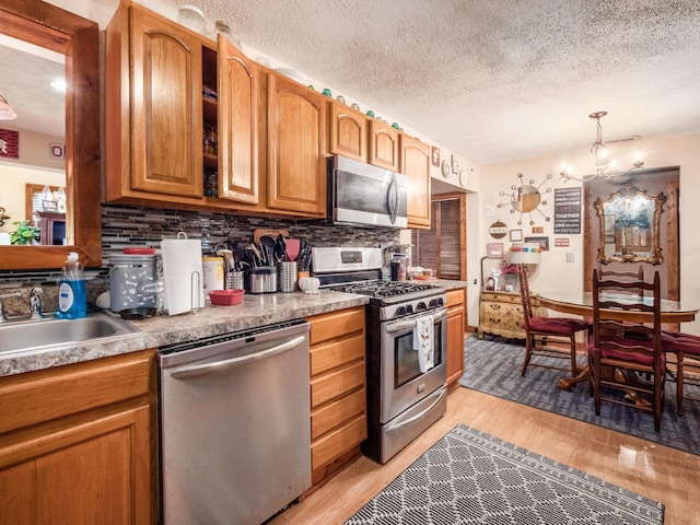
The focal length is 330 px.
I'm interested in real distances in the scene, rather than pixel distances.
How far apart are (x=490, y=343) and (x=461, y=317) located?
1823mm

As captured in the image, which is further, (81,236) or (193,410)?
(81,236)

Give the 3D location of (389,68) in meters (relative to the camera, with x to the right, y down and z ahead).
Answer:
(0.28, -1.37, 2.31)

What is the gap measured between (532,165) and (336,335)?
162 inches

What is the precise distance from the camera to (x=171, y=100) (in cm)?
145

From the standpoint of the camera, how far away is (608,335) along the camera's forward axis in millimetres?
2352

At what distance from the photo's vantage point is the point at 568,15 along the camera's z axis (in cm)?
177

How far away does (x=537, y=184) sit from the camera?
441cm

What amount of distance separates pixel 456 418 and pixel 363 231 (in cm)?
163

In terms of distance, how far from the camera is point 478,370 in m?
3.35

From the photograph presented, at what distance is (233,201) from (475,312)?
4.10 meters

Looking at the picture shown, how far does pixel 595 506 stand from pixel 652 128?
369 cm

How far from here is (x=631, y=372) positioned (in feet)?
9.26

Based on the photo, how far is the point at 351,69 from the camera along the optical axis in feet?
7.68

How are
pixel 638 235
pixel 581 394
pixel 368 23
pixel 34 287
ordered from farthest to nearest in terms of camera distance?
pixel 638 235
pixel 581 394
pixel 368 23
pixel 34 287

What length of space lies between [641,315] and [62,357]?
10.2 ft

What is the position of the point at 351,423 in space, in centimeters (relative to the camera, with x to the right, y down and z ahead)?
(1, 88, 180)

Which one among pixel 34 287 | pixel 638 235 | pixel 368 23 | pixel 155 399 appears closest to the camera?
pixel 155 399

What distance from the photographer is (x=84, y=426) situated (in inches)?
37.3

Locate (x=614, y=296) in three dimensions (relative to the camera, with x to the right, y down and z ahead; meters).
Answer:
(2.38, 0.31, 2.96)

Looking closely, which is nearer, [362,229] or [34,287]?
[34,287]

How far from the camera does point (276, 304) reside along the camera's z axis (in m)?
1.61

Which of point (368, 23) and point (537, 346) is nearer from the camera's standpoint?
point (368, 23)
